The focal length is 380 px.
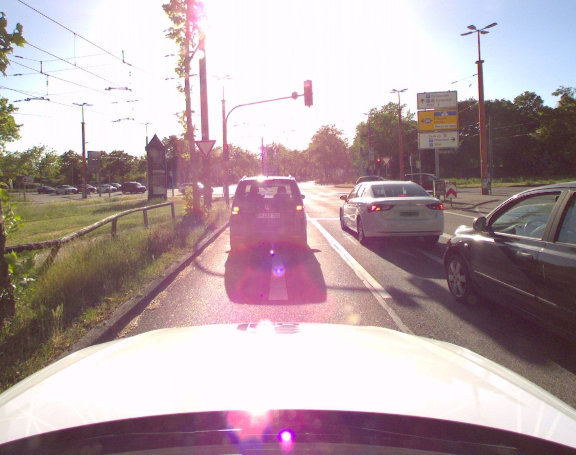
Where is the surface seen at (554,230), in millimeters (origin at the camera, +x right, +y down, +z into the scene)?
(2269, 11, 3492)

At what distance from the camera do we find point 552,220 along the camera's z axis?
11.5 ft

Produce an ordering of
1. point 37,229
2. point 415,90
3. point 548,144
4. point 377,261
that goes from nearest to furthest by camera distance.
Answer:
1. point 377,261
2. point 37,229
3. point 415,90
4. point 548,144

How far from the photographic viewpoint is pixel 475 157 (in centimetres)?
6554

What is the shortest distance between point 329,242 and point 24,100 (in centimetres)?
1503

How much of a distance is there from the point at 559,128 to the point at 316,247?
2793 inches

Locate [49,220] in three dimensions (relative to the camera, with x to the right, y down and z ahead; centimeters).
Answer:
(-1010, -26, 1558)

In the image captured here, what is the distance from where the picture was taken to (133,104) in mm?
20847

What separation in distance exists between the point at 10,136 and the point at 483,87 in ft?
120

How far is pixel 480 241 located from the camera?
446 centimetres

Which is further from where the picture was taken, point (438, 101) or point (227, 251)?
point (438, 101)

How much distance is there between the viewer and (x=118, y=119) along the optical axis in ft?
69.1

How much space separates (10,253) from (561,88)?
264ft

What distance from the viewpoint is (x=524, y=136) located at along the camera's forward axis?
5956 centimetres

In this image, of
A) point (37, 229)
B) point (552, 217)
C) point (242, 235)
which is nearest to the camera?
point (552, 217)

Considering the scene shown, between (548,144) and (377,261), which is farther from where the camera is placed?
(548,144)

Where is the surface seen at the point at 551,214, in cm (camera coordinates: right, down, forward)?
(230, -13, 355)

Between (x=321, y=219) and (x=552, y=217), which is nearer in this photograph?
(x=552, y=217)

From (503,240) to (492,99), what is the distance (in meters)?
70.4

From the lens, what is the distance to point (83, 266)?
5.25m

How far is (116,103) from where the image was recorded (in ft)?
69.6

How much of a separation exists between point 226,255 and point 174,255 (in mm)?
1185

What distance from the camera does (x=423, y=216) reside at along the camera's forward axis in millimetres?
8452
